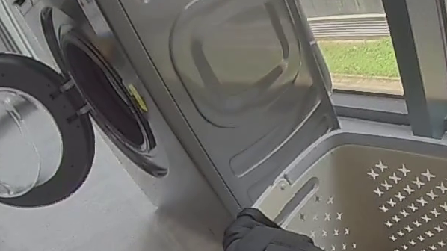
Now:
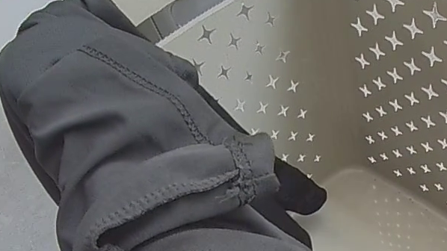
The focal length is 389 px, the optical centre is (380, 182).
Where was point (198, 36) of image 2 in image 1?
[298, 219]
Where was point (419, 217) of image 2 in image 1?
out of view
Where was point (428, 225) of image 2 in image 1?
out of view
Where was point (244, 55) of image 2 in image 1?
[320, 222]
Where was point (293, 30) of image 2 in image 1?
[342, 201]
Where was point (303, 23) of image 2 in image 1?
[347, 196]
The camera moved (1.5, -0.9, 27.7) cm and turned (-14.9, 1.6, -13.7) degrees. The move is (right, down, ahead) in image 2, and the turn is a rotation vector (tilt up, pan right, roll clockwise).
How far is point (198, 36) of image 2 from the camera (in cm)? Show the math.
In image 1: (298, 219)
Lens distortion: too large to triangulate
Estimated depth ≈ 27.6 cm
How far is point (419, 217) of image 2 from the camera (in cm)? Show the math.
In image 1: out of view, so can't triangulate
Estimated depth ≈ 47.1 cm
